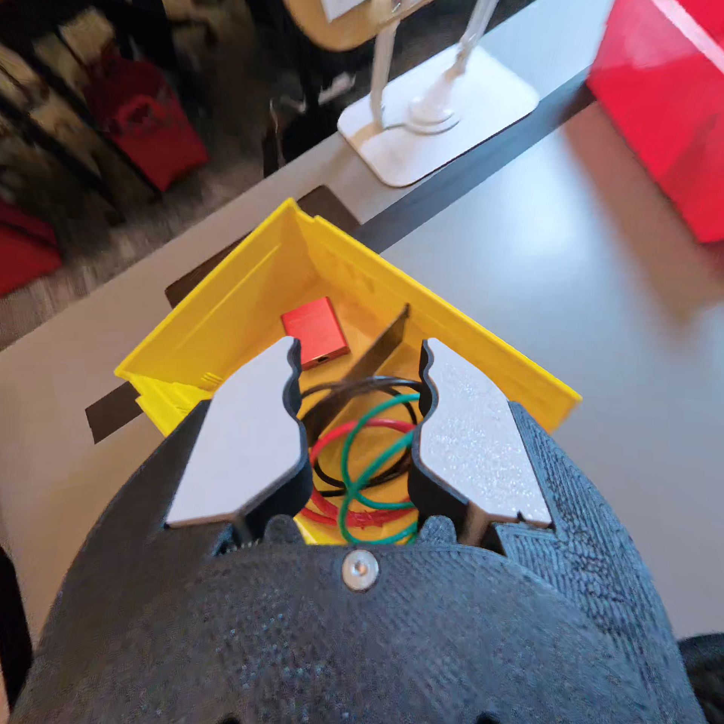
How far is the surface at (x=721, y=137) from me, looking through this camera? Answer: Roughly 263 mm
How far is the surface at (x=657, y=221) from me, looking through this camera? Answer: Roughly 324 mm
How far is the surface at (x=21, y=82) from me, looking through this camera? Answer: Roughly 1865 mm
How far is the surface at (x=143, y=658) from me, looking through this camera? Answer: Roughly 41 mm
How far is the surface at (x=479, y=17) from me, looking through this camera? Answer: Roughly 355 mm
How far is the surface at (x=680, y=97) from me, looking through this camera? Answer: Roughly 285 mm
